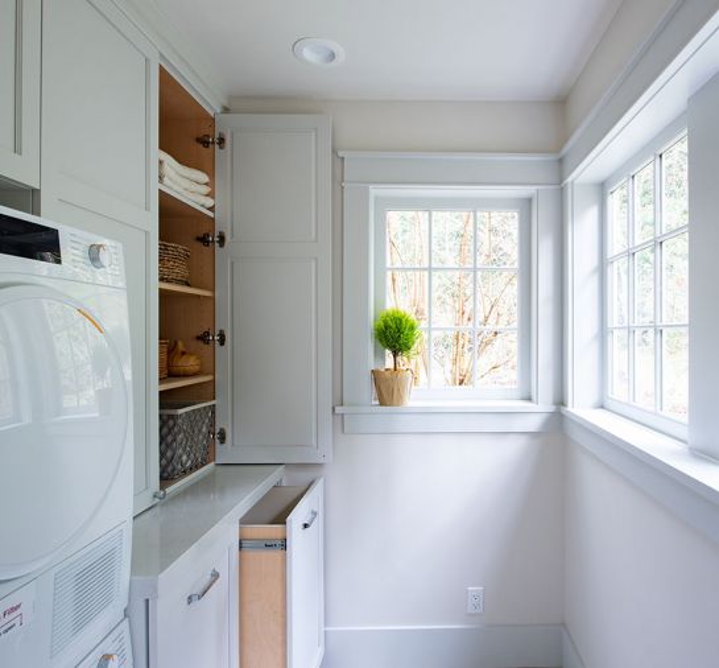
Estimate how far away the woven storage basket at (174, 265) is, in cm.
167.4
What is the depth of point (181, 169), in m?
1.67
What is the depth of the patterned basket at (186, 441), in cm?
166.9
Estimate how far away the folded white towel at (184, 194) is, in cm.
169.3
